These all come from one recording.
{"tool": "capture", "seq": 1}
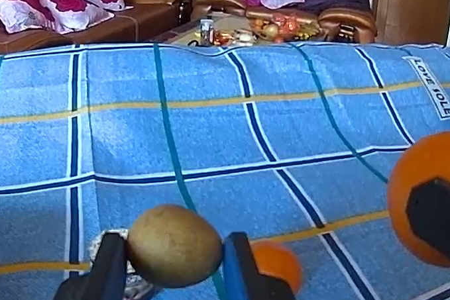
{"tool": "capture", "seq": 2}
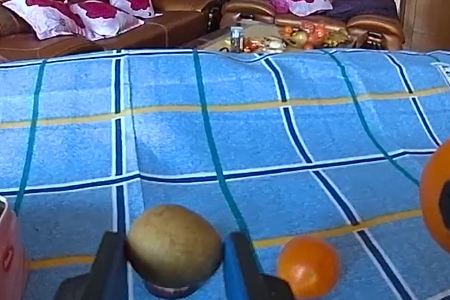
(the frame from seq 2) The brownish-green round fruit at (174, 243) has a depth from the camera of 113 mm.
